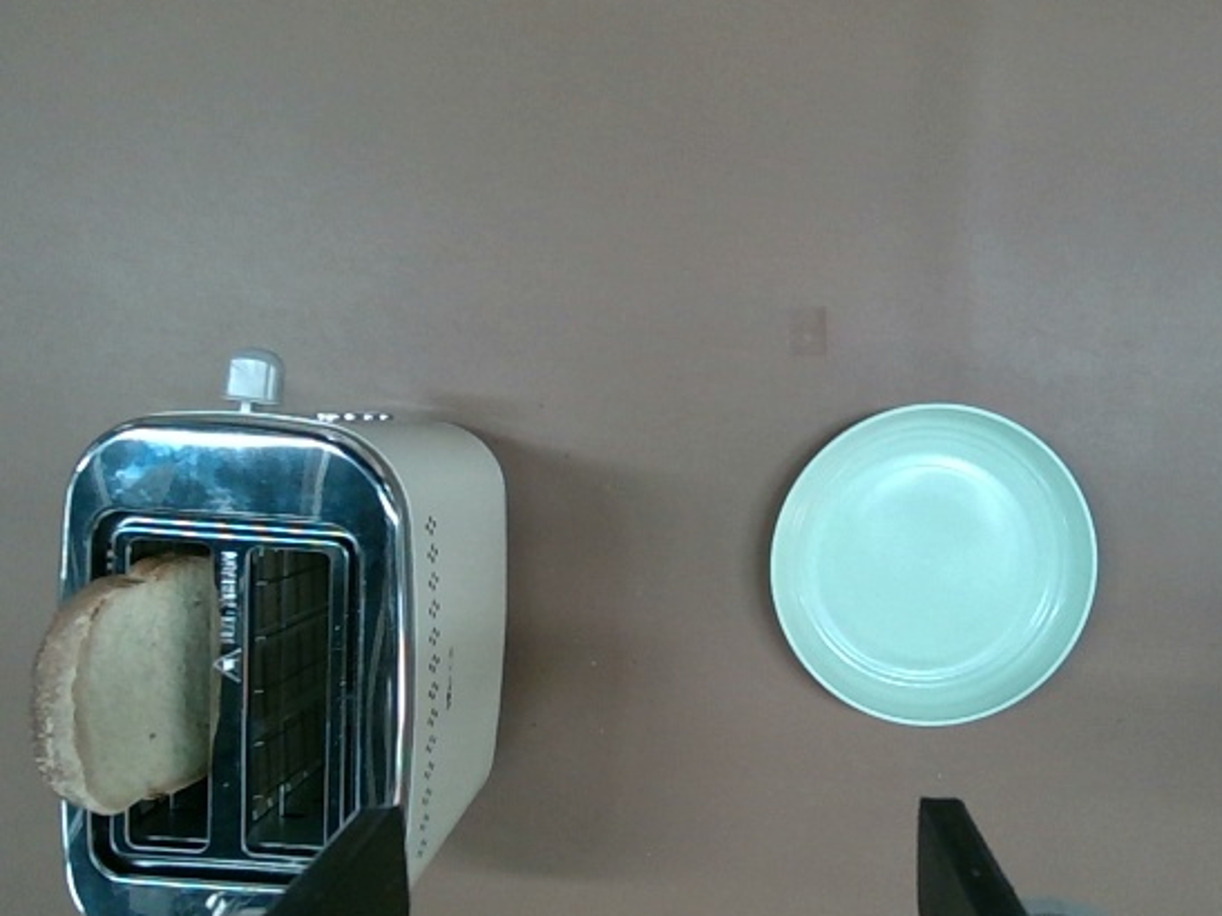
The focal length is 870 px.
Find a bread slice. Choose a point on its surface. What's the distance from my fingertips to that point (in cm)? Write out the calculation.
Where the fingertips would meet: pixel (667, 821), depth: about 16.4 cm
Bread slice: pixel (126, 680), depth: about 35.2 cm
Ahead = object depth - fingertip depth = 35.2 - 16.4 = 18.8 cm
Right of the fingertips: about -23.4 cm
Down from the fingertips: about 1.4 cm
Total distance = sqrt(ahead^2 + right^2 + down^2) = sqrt(18.8^2 + (-23.4)^2 + 1.4^2) = 30.0 cm
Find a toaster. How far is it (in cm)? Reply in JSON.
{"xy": [349, 530], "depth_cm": 36.7}
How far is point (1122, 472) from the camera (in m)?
0.546
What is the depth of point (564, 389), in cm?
54.3
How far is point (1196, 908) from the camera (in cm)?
57.0
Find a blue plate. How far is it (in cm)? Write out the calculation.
Position in the image: (934, 541)
Edge pixels: (771, 565), (1095, 565)
Span in the image = 1095 - 771 = 324 px
Physical span: about 19.9 cm
Distance from the camera = focal length * physical span / span in the image = 870 * 19.9 / 324 = 53.4 cm
